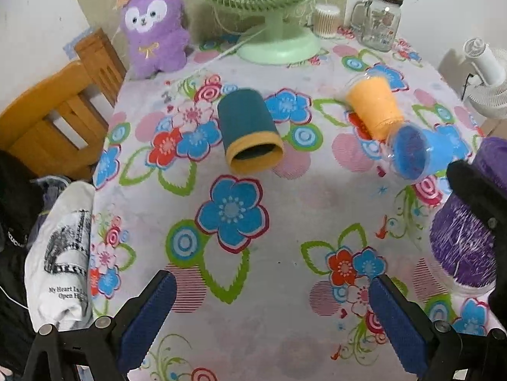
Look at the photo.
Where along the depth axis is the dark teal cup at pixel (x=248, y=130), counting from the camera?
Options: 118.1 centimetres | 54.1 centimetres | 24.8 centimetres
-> 24.8 centimetres
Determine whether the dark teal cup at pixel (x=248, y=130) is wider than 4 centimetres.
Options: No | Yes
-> Yes
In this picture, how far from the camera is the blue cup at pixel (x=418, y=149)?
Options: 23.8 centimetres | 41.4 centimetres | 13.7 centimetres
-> 23.8 centimetres
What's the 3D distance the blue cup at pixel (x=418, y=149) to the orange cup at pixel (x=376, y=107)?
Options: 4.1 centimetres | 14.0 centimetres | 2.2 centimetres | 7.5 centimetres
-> 7.5 centimetres
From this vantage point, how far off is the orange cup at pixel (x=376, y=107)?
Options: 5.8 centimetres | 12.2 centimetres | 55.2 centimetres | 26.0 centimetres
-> 26.0 centimetres
